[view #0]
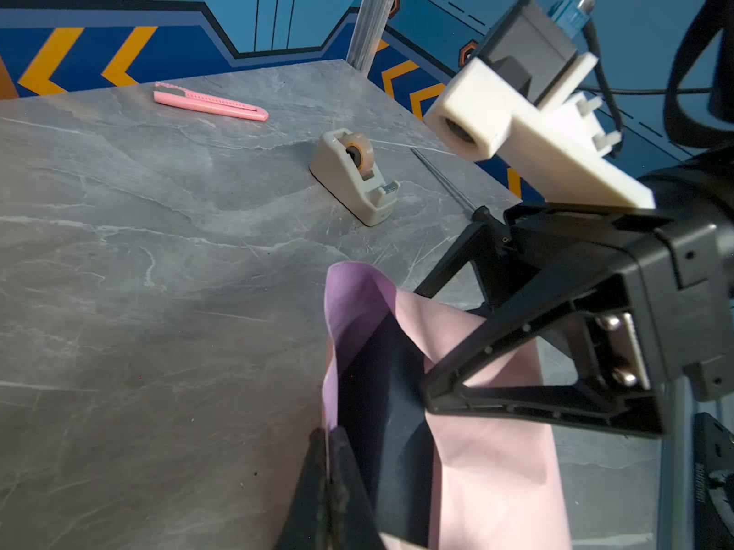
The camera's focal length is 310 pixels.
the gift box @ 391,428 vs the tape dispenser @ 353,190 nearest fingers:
the gift box
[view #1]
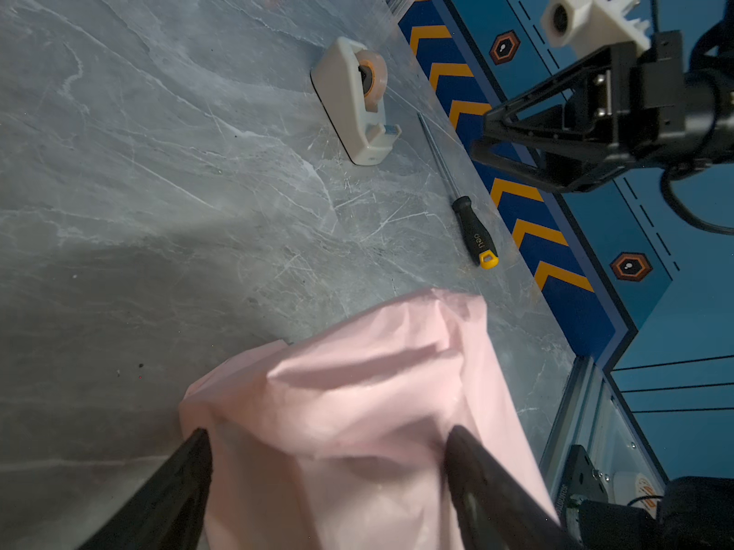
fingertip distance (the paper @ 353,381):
2.7 centimeters
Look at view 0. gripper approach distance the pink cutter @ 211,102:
39.6 centimeters
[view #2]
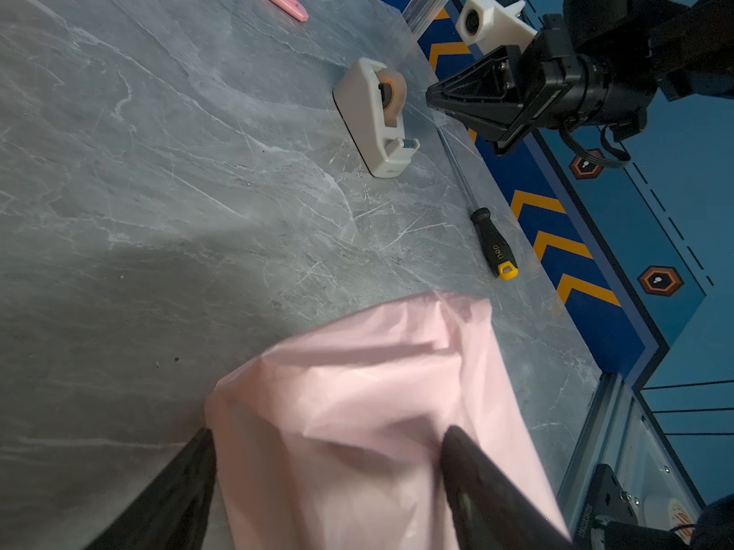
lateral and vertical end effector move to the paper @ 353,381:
right: 0.7 centimeters and up: 2.4 centimeters
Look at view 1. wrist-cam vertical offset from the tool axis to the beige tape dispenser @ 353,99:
up: 9.1 centimeters
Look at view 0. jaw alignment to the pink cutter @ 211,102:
left: 15.0 centimeters and up: 8.8 centimeters
